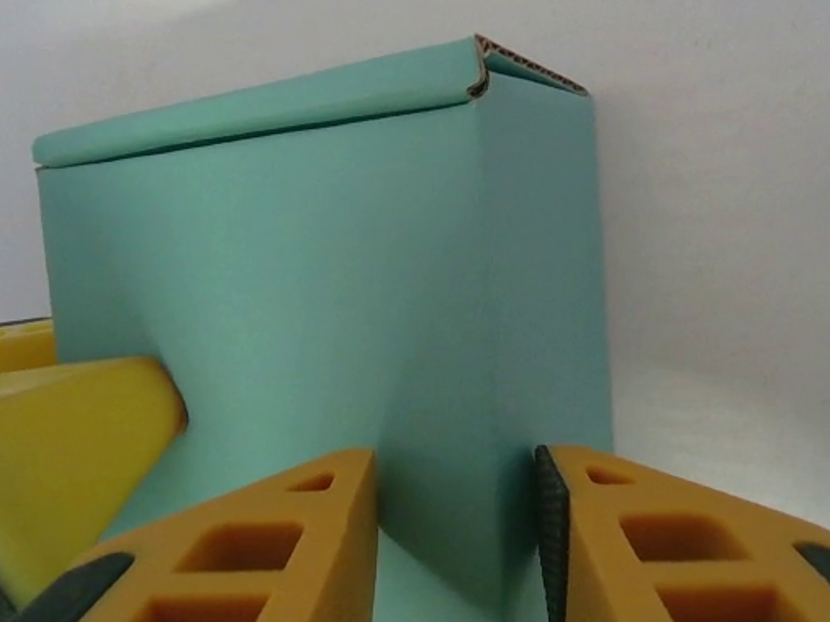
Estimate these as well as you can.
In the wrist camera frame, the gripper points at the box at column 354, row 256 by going up.
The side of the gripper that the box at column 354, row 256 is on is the left.
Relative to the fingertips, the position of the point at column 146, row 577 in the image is lower.
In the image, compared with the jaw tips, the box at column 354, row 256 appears higher.
